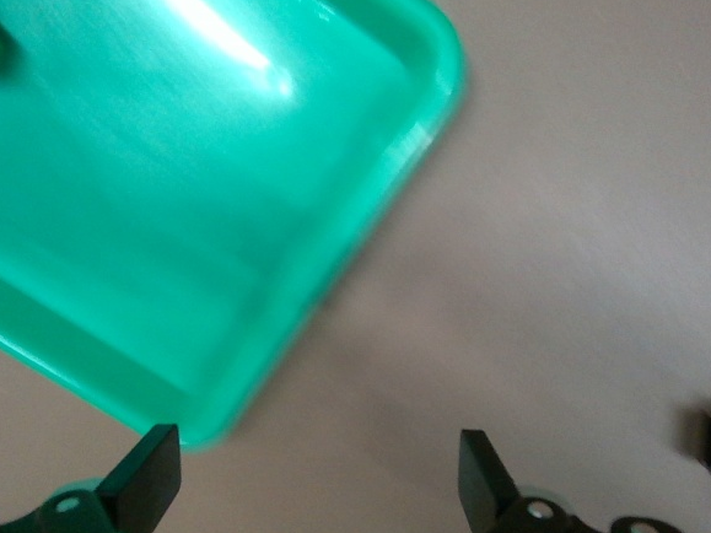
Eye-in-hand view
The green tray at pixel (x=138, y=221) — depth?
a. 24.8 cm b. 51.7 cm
a
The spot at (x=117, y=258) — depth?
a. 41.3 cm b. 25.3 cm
b
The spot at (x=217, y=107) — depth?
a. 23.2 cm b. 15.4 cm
a
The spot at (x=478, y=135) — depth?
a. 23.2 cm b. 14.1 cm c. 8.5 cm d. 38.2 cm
a
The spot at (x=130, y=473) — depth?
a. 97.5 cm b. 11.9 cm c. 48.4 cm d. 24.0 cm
b
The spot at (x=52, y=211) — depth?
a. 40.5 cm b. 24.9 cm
b
